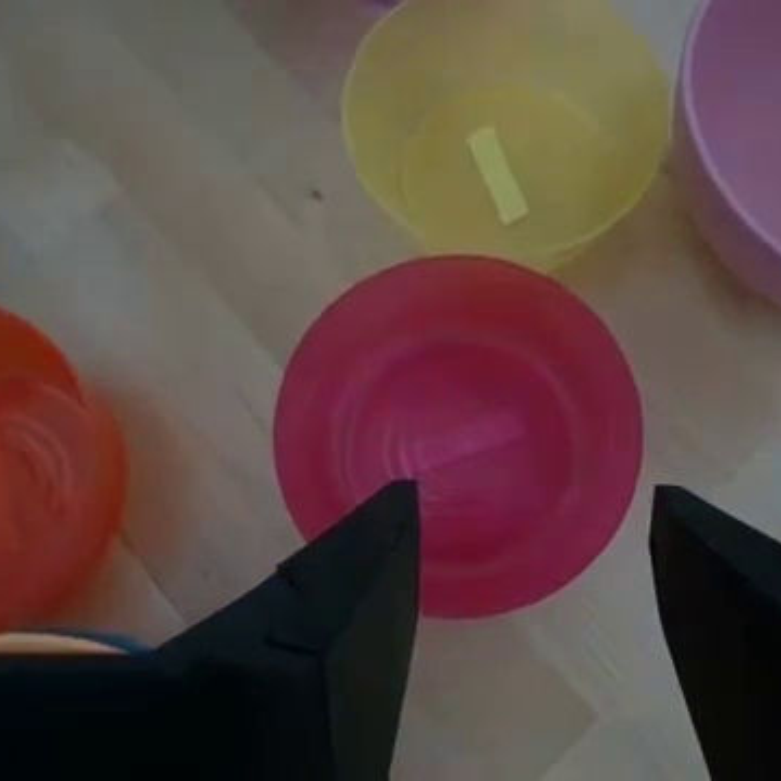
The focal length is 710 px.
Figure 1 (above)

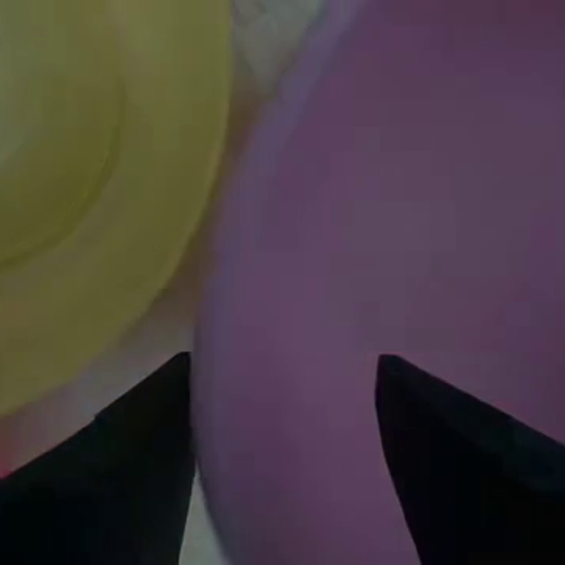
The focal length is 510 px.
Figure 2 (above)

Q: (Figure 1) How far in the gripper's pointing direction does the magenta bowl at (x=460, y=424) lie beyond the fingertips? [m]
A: 0.153 m
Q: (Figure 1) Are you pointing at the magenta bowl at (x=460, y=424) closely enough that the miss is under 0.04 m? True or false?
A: false
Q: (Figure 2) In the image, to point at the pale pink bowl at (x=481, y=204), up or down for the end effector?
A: up
